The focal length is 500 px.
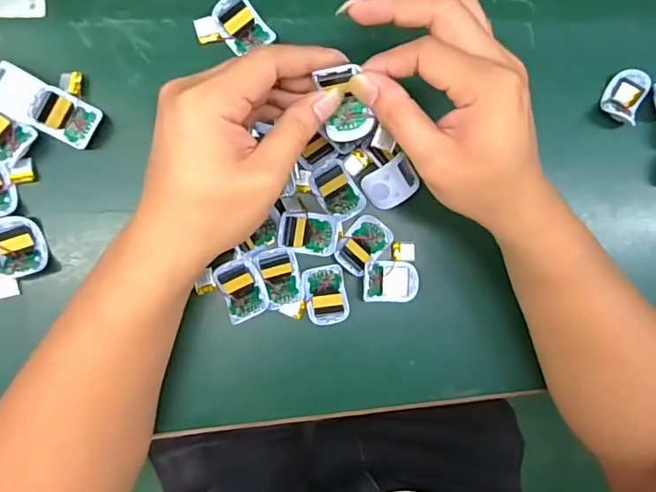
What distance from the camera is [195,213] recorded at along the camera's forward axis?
0.263 m

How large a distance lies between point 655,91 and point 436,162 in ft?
0.817

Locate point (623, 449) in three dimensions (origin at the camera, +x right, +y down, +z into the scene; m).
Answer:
(0.202, 0.139, 0.330)

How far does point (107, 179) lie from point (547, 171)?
1.118 ft

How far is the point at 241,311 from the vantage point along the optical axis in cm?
35.5

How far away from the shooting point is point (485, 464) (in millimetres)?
507

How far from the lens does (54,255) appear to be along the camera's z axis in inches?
14.26

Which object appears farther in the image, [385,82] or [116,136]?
[116,136]

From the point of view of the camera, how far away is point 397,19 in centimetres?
27.4

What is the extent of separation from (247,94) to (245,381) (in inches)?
9.08

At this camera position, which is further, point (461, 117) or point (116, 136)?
point (116, 136)

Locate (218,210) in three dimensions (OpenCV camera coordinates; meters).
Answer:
(-0.057, -0.019, 0.266)

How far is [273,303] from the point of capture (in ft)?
1.180

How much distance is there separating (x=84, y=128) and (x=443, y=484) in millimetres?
454

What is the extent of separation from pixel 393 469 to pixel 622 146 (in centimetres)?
37.3

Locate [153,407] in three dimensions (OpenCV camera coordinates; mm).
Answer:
(-113, 105, 335)

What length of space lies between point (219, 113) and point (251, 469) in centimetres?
37.5

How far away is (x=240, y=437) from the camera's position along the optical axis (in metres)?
0.502

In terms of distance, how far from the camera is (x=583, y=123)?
15.76 inches

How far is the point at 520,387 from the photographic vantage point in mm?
376
